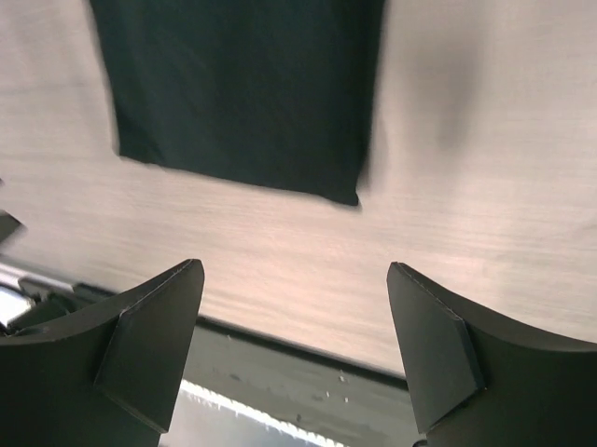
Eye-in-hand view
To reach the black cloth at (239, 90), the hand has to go left.
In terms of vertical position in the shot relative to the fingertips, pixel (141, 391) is further down.
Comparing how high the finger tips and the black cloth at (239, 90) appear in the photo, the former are lower.
